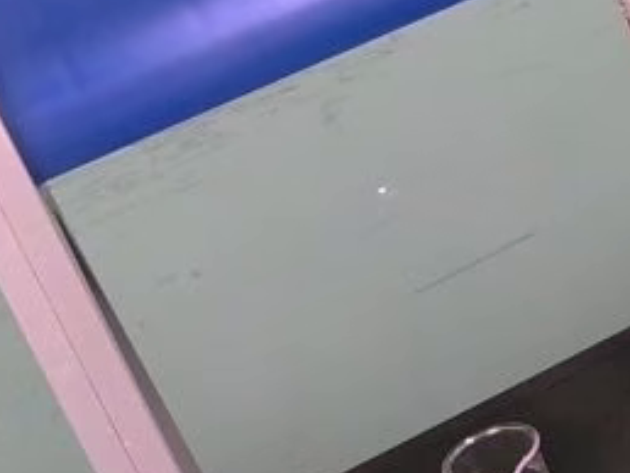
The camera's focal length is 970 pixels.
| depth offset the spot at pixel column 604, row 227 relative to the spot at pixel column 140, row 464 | 49.6 centimetres |
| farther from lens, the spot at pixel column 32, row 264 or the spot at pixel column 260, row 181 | the spot at pixel column 260, row 181 |
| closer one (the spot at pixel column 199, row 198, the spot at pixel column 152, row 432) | the spot at pixel column 152, row 432 |
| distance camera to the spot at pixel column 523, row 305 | 77.7 centimetres |
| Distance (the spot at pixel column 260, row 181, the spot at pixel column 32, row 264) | 42.9 centimetres |
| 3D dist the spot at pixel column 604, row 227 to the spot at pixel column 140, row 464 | 57.6 centimetres |
